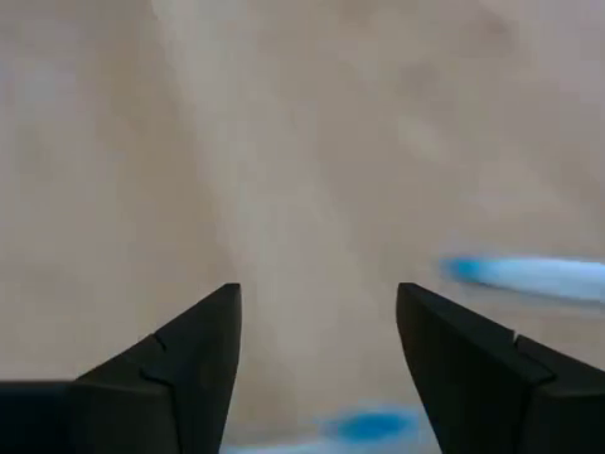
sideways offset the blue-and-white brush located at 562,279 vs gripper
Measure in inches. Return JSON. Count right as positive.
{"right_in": 3.8}
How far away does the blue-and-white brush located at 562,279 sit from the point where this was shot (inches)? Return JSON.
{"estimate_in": 5.9}
